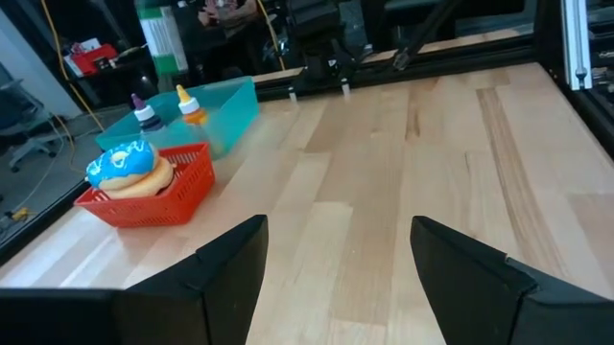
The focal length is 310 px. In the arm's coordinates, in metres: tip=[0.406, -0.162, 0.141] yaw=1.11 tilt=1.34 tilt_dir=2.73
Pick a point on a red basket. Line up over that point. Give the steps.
Red basket: pixel (182, 187)
Spot straight below the gripper: below the picture
Gap right in the picture ≈ -0.193 m
Gap up in the picture ≈ 0.222 m
Picture right, in the arm's axes = (cos(yaw), sin(yaw)) = (cos(1.11), sin(1.11)) = (0.445, 0.896)
Picture up, in the arm's axes = (-sin(yaw), cos(yaw)) = (-0.896, 0.445)
Move = gap right × picture right + gap up × picture up = -0.193 × (0.445, 0.896) + 0.222 × (-0.896, 0.445) = (-0.285, -0.074) m
Target = tip + move = (0.406, -0.162) + (-0.285, -0.074) = (0.121, -0.236) m
Distance to move = √((-0.285)² + (-0.074)²) = 0.294 m
Lined up before the move (within 0.02 m)? 0.294 ≥ 0.02, so no
